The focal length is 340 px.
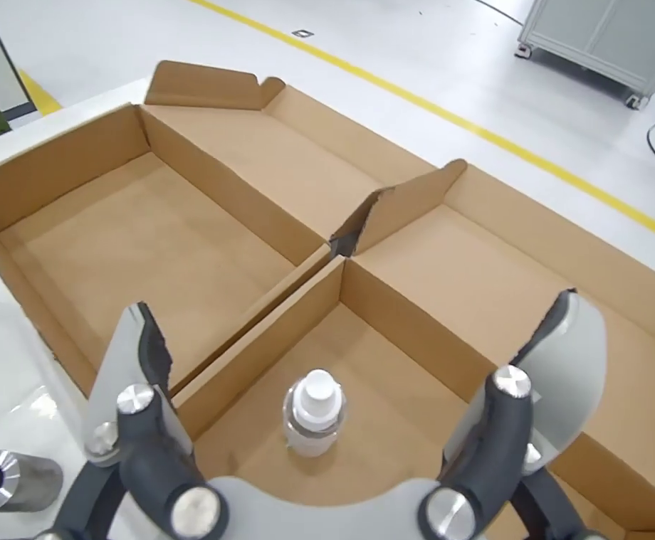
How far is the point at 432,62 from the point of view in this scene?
2.037 m

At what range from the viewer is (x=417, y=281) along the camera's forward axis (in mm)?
289

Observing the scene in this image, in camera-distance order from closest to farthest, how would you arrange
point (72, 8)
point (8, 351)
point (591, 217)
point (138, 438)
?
1. point (138, 438)
2. point (8, 351)
3. point (591, 217)
4. point (72, 8)

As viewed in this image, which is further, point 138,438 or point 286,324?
point 286,324

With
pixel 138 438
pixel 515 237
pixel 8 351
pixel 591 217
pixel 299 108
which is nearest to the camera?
pixel 138 438

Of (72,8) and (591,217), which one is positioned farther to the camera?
(72,8)

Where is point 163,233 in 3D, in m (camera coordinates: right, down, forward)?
(-0.184, -0.042, 0.380)

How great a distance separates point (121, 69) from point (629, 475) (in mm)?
2414

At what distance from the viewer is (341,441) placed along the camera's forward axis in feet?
0.878

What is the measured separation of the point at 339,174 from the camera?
448mm

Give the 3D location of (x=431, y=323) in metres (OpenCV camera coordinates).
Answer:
(0.080, 0.042, 0.267)

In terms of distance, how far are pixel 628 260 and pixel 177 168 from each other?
21.18 inches

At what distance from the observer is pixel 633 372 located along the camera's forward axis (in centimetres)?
27.7

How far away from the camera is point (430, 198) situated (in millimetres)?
378

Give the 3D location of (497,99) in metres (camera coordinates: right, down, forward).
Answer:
(0.929, -0.950, 1.824)

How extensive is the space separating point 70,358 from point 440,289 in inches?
11.78

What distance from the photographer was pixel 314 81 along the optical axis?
5.932 ft

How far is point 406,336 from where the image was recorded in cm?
29.8

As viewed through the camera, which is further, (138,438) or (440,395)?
(440,395)

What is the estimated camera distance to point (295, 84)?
70.09 inches

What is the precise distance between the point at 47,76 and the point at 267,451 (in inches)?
93.82

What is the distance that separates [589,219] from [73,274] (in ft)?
5.347

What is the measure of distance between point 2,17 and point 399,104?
2845mm
